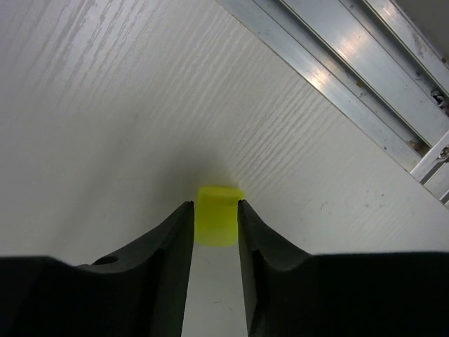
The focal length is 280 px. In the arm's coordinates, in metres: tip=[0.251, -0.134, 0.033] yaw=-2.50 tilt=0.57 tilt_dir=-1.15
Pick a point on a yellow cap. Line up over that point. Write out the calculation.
Yellow cap: pixel (217, 201)
Going straight down, the gripper lands at: (215, 203)
Gap right in the picture ≈ 0.001 m
Gap up in the picture ≈ 0.002 m
Picture right, in the arm's axes = (cos(yaw), sin(yaw)) = (cos(-2.50), sin(-2.50)) = (-0.801, -0.598)
Picture up, in the arm's axes = (-sin(yaw), cos(yaw)) = (0.598, -0.801)
Move = gap right × picture right + gap up × picture up = 0.001 × (-0.801, -0.598) + 0.002 × (0.598, -0.801) = (0.000, -0.002) m
Target = tip + move = (0.251, -0.134) + (0.000, -0.002) = (0.251, -0.136) m
Length of the move = √(0.000² + (-0.002)²) = 0.002 m
Lined up already (within 0.02 m)? 0.002 < 0.02, so yes
